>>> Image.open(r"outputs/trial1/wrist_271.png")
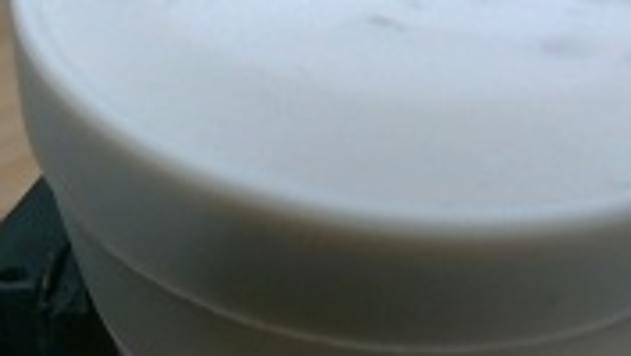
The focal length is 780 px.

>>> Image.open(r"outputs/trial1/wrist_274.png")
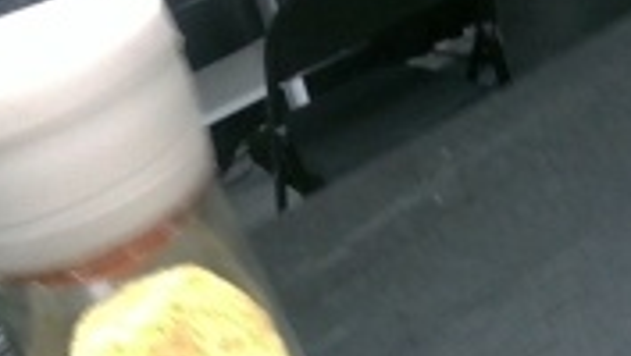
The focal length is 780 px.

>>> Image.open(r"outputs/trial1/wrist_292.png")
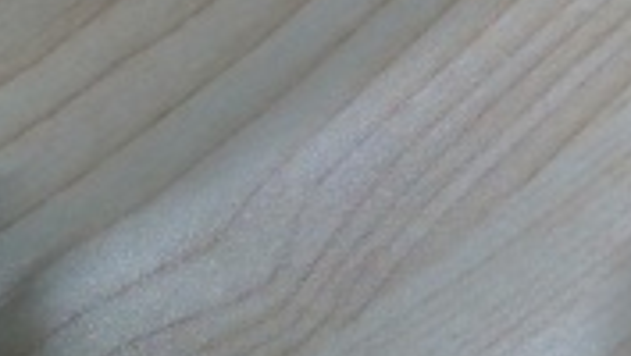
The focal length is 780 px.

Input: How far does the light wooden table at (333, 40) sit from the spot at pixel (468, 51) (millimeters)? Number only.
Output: 28
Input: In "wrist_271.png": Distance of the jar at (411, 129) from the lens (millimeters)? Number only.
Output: 55
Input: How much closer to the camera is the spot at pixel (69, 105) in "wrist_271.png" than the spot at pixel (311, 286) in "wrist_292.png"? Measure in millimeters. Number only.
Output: 82
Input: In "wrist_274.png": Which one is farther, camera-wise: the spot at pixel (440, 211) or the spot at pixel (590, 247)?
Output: spot at pixel (440, 211)
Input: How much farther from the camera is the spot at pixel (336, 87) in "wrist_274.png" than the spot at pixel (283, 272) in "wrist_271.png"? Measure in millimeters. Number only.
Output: 1774
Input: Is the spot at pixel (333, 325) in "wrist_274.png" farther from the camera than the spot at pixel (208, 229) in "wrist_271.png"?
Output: Yes.
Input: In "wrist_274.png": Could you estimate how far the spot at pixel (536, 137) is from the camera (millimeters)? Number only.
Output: 708
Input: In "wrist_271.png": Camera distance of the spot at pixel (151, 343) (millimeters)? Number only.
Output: 67
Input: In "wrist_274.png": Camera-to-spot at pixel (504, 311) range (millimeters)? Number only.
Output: 510
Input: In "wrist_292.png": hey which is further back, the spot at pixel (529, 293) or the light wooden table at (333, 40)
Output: light wooden table at (333, 40)
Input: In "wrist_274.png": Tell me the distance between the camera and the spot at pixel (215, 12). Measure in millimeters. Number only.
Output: 2572
